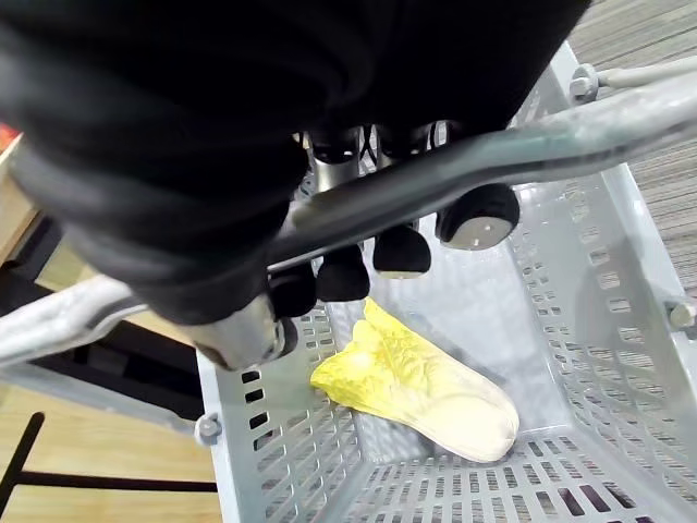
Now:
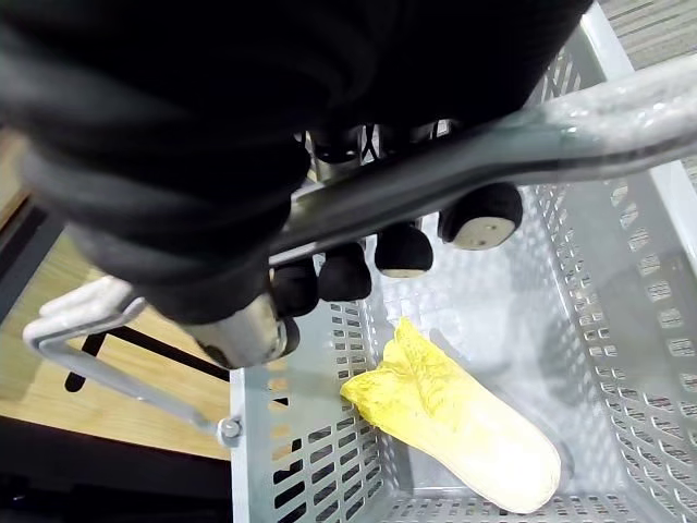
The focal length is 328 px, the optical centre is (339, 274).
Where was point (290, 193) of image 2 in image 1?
on the gripper
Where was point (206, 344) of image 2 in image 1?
on the gripper
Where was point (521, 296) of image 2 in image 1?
hidden
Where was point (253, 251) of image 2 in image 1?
on the gripper
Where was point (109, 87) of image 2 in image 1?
on the gripper
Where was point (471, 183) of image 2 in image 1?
on the gripper
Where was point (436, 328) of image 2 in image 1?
hidden
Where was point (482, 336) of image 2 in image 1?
hidden
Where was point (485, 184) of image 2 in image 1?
on the gripper
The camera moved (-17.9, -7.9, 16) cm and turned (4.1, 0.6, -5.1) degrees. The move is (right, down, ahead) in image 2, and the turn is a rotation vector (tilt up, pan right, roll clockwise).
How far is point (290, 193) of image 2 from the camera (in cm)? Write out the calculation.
Same point in image 1: it moves with the camera, so can't triangulate
Depth by eye ~ 6.2 cm
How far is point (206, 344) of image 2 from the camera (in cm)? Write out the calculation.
Same point in image 1: it moves with the camera, so can't triangulate
Depth by eye ~ 8.7 cm
